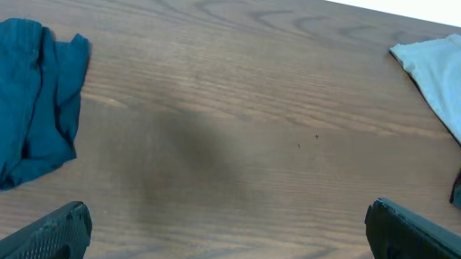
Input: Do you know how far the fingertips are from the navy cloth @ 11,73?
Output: 386 millimeters.
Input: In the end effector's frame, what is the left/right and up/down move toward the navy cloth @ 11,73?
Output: 269 millimeters to the left; 44 millimeters down.
